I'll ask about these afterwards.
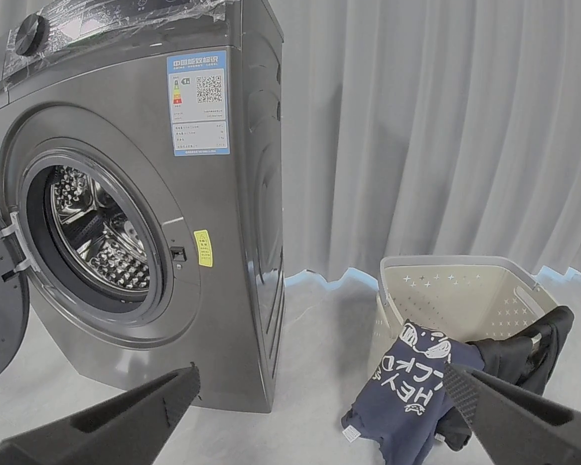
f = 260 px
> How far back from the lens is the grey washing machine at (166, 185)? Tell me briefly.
12.0 inches or so.
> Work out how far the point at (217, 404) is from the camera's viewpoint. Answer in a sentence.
That's 21.5 inches.
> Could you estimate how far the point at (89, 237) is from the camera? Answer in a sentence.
The point at (89, 237) sits about 24.2 inches away.
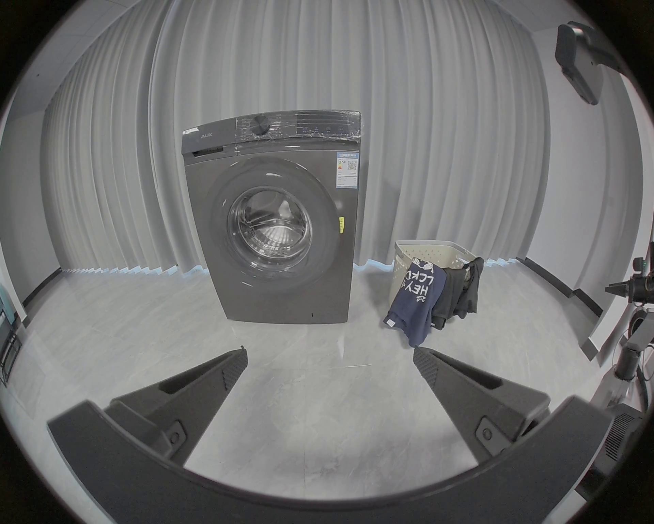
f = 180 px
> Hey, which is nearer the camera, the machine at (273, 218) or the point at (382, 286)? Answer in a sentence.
The machine at (273, 218) is the nearer one.
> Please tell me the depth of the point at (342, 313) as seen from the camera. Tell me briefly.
Roughly 30.7 inches.
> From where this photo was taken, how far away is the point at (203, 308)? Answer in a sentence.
It's 34.5 inches away.
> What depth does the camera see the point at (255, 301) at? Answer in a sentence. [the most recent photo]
The point at (255, 301) sits about 28.9 inches away.
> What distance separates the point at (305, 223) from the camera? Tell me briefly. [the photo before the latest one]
Around 38.7 inches.
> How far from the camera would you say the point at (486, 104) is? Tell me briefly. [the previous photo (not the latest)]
Looks like 27.9 inches.
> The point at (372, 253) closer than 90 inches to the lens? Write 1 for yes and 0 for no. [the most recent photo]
1
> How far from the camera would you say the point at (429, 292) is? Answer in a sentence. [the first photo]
The camera is 23.1 inches from the point at (429, 292).
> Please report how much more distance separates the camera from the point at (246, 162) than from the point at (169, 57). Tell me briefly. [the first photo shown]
About 3.1 inches further away.
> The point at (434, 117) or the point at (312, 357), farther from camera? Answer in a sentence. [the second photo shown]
The point at (434, 117) is the more distant one.
